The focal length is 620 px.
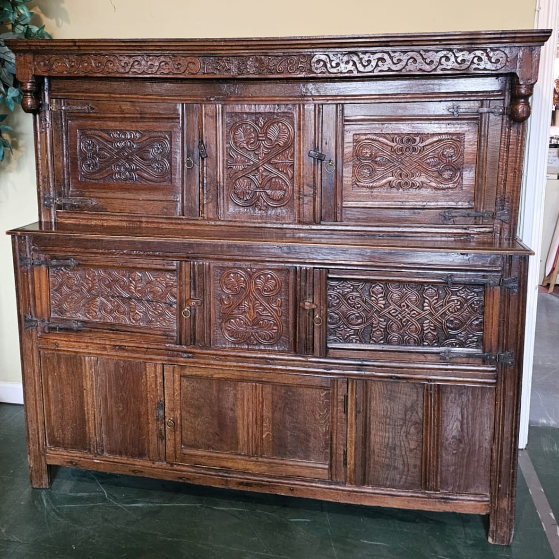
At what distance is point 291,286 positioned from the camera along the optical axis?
2.25 metres

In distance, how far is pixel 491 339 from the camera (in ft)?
7.08

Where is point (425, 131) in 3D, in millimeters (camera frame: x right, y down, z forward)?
(526, -536, 2256)

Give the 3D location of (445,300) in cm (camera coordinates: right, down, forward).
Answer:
(57, 7, 216)

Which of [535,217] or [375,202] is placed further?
[535,217]

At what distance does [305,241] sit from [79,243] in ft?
2.82

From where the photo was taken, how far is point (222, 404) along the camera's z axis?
7.77 feet

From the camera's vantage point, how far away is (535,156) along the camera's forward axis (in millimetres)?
2689

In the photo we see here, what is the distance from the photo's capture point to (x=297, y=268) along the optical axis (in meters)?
2.22

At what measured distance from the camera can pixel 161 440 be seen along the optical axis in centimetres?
244

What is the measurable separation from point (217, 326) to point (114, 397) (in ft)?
1.69

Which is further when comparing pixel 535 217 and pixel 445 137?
pixel 535 217

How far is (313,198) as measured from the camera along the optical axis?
2.36m

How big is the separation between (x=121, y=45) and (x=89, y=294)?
36.8 inches

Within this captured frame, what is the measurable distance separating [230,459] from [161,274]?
751 millimetres

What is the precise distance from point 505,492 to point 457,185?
111cm

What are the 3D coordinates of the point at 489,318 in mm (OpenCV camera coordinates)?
(720, 135, 2145)

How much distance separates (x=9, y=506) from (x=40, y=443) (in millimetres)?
257

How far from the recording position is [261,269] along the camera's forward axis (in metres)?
2.26

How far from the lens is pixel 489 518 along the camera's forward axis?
2.27 m
